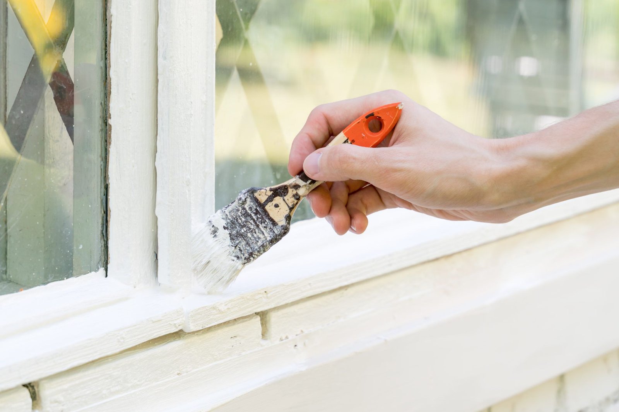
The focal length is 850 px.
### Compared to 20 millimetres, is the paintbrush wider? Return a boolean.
True

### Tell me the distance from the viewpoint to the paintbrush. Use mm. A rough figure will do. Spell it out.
Six hundred seven millimetres.

